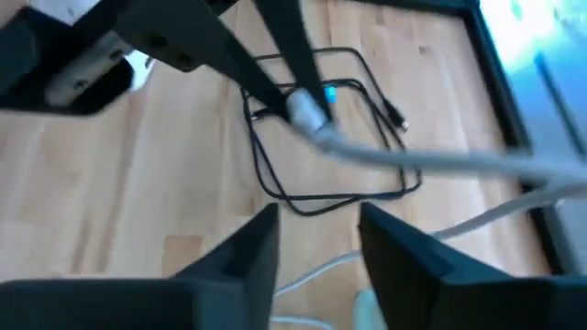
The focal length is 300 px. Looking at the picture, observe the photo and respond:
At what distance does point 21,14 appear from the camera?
95mm

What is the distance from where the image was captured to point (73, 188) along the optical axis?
0.272m

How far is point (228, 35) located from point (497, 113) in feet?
1.413

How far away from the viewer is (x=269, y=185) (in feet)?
1.009

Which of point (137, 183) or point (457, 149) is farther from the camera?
point (457, 149)

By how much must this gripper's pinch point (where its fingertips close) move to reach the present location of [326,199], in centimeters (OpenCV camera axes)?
(2.4, 1.7, 20.4)

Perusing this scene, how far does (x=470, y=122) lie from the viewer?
1.296 feet

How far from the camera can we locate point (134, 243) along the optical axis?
263 millimetres

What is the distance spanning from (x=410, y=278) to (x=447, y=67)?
443mm

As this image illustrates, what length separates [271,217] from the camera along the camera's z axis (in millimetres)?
90

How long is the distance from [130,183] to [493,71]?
487 mm

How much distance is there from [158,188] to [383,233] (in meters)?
0.256

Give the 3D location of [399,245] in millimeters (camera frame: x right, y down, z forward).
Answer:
(26, 20, 74)

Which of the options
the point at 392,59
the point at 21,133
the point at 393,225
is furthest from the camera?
the point at 392,59

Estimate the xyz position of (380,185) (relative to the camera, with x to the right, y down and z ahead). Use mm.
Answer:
(96, 22, 331)

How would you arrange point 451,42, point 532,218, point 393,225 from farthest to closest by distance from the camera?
point 451,42 > point 532,218 > point 393,225

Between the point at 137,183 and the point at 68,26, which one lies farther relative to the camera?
the point at 137,183

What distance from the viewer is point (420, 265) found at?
0.213 feet

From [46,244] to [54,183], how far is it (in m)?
0.055

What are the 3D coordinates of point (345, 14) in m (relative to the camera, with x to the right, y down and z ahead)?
(0.076, -0.222, 0.433)

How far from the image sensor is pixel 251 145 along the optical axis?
1.054ft

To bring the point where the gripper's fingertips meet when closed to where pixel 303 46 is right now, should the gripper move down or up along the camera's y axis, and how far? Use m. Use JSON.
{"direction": "up", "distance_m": 0.061}

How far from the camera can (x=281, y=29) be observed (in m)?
0.103

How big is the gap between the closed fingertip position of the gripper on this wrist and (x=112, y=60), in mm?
105

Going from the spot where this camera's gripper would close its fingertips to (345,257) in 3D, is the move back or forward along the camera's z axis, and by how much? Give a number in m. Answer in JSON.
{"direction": "forward", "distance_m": 0.183}

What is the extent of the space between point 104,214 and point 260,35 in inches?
10.88

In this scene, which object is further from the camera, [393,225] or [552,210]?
[552,210]
